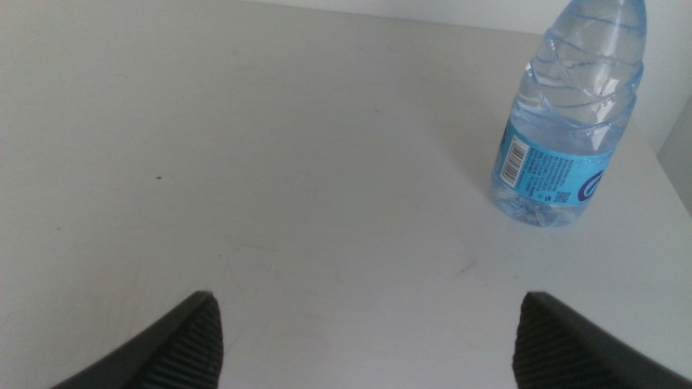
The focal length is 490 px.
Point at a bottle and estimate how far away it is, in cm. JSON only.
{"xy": [573, 106], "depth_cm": 26.6}
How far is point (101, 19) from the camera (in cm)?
51.9
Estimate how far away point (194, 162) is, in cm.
34.4
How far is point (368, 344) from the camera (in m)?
0.24
